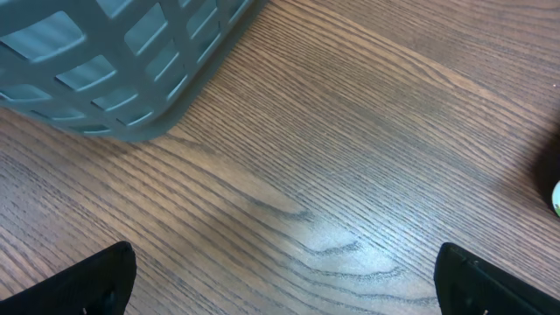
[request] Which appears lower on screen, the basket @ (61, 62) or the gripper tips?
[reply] the gripper tips
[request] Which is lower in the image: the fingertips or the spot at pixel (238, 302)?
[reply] the spot at pixel (238, 302)
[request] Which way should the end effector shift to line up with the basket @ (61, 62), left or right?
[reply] left
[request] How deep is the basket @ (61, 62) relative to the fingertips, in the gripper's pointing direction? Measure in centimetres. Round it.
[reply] 4
